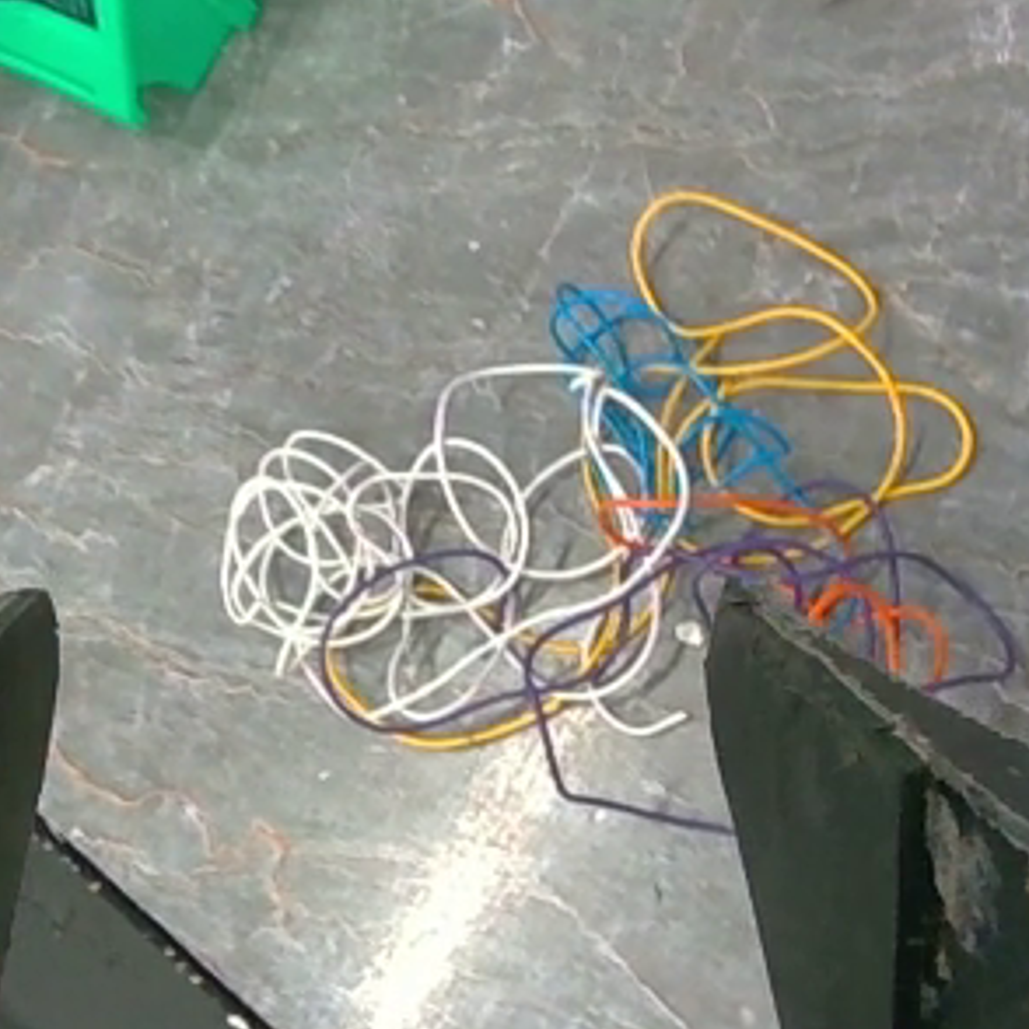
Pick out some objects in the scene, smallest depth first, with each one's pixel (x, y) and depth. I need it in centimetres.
yellow cord: [845, 362]; 35.8 cm
blue cord: [617, 334]; 38.7 cm
white cord: [442, 565]; 38.8 cm

